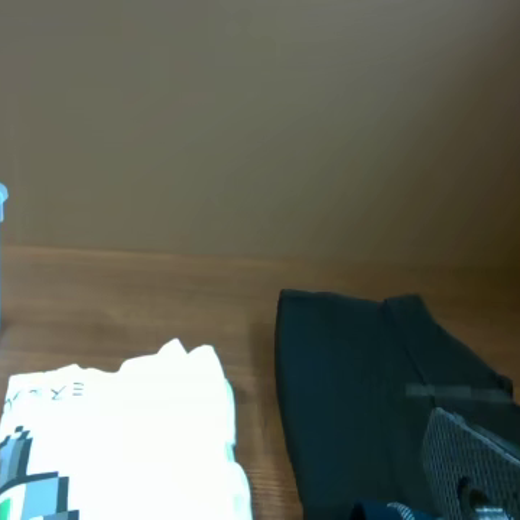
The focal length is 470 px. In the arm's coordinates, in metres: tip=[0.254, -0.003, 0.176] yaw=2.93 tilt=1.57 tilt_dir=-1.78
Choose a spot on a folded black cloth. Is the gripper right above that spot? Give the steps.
Folded black cloth: at (374, 390)
Spot straight below the gripper: below the image
Error right in the image ≈ 0.130 m
Error up in the image ≈ 0.200 m
Image right, in the arm's axes = (cos(yaw), sin(yaw)) = (cos(2.93), sin(2.93)) = (-0.978, 0.210)
Image up, in the arm's axes = (-sin(yaw), cos(yaw)) = (-0.210, -0.978)
Move = error right · image right + error up · image up = 0.130 · (-0.978, 0.210) + 0.200 · (-0.210, -0.978) = (-0.169, -0.168) m
New position = tip + move = (0.254, -0.003) + (-0.169, -0.168) = (0.085, -0.171) m
Length of the move = √((-0.169)² + (-0.168)²) = 0.238 m
Lined up (within 0.02 m)? 0.238 ≥ 0.02, so no
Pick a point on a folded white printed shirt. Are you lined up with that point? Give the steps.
Folded white printed shirt: at (127, 432)
Spot straight below the gripper: below the image
Error right in the image ≈ -0.042 m
Error up in the image ≈ 0.155 m
Image right, in the arm's axes = (cos(yaw), sin(yaw)) = (cos(2.93), sin(2.93)) = (-0.978, 0.210)
Image up, in the arm's axes = (-sin(yaw), cos(yaw)) = (-0.210, -0.978)
Move = error right · image right + error up · image up = -0.042 · (-0.978, 0.210) + 0.155 · (-0.210, -0.978) = (0.009, -0.160) m
New position = tip + move = (0.254, -0.003) + (0.009, -0.160) = (0.263, -0.163) m
Length of the move = √(0.009² + (-0.160)²) = 0.160 m
Lined up (within 0.02 m)? 0.160 ≥ 0.02, so no
